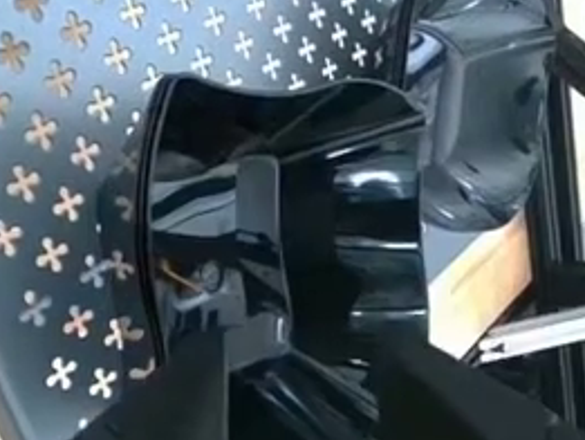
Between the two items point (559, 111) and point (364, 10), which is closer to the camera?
point (364, 10)

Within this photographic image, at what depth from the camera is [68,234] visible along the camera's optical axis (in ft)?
0.493

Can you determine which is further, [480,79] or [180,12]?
[480,79]

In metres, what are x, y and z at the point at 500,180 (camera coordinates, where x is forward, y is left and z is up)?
(0.240, -0.067, 0.012)

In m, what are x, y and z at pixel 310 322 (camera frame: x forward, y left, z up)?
(0.138, -0.003, -0.019)

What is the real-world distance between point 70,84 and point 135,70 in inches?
0.68

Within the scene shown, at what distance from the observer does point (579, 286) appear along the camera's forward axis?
66.5 centimetres

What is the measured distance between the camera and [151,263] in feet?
0.399

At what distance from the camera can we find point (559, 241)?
0.689m

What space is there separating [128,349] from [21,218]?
0.040 meters

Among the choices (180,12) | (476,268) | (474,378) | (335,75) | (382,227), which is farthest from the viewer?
(476,268)

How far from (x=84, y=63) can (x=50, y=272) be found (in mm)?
44

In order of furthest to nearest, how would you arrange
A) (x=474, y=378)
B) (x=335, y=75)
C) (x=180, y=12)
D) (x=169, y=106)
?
(x=335, y=75)
(x=180, y=12)
(x=169, y=106)
(x=474, y=378)

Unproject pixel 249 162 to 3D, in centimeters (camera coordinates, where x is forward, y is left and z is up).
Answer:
(13.5, 0.8, 1.1)

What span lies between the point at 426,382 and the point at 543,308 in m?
0.637

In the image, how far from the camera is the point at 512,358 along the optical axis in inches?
26.28

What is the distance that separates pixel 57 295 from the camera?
149mm

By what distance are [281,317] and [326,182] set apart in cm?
2.7

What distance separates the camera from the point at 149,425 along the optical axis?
72 millimetres

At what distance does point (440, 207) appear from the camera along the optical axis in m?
0.225

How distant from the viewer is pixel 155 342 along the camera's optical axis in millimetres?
123

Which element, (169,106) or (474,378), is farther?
(169,106)

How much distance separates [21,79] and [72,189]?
0.025 metres
